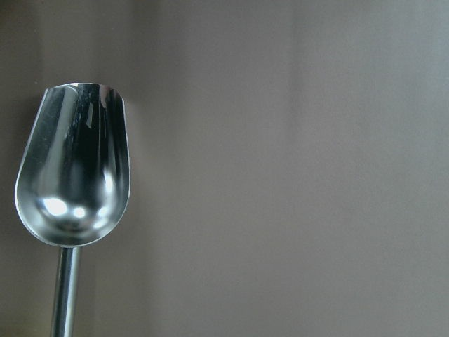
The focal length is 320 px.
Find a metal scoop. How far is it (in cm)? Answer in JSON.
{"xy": [72, 185], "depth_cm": 28.7}
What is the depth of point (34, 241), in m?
0.32
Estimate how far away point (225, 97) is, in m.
0.31
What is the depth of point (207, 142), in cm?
31.7
